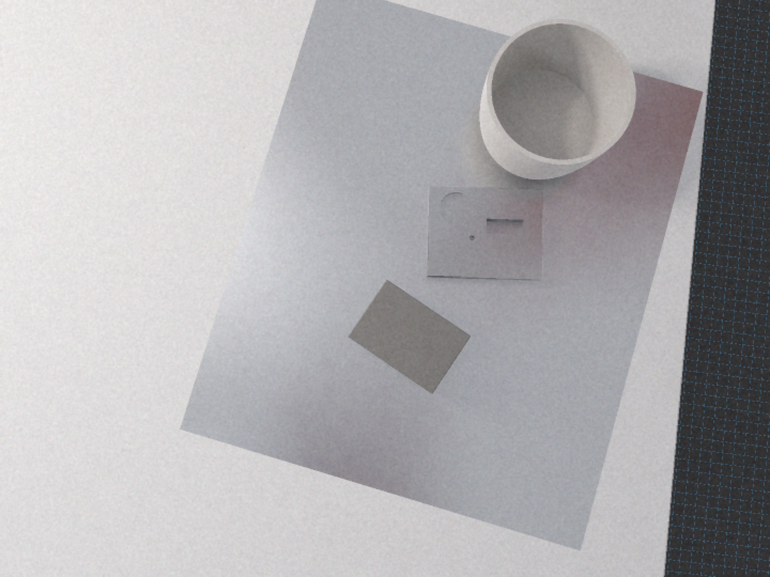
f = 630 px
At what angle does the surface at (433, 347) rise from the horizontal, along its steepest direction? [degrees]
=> 0
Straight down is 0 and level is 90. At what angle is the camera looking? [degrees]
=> 4
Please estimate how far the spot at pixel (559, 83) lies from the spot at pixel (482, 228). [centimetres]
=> 17
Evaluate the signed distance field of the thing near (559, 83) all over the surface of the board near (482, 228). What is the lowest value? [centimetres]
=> 1
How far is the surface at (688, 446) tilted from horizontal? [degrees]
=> 0
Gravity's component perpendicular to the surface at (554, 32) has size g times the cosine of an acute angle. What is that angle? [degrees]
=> 89
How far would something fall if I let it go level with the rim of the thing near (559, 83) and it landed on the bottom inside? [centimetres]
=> 8
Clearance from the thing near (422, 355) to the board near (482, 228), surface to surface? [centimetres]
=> 3
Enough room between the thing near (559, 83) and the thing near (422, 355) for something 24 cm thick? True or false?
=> false
